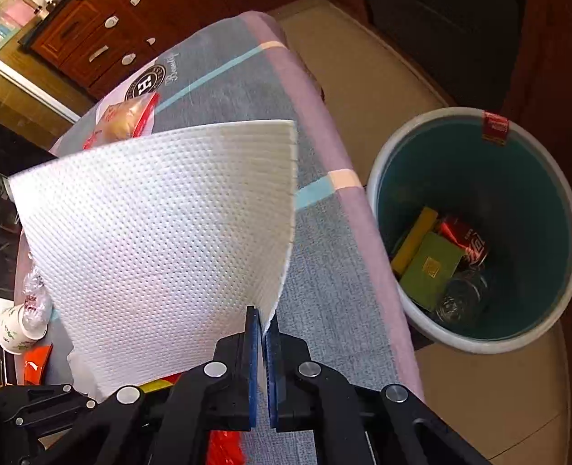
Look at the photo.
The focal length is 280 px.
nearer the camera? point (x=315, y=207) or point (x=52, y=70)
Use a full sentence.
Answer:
In this photo, of point (x=315, y=207) and point (x=52, y=70), the one closer to the camera is point (x=315, y=207).
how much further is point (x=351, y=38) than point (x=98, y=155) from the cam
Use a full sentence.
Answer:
The additional distance from the camera to point (x=351, y=38), beyond point (x=98, y=155), is 32.0 in.
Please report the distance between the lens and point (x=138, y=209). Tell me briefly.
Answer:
In camera coordinates, point (x=138, y=209) has a depth of 3.9 in.
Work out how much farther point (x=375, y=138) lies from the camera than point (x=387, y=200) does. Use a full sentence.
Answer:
Compared with point (x=387, y=200), point (x=375, y=138) is farther from the lens by 17.4 in.
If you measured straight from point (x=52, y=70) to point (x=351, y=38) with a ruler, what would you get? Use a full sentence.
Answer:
A string stretched from point (x=52, y=70) to point (x=351, y=38) would measure 55.9 in.
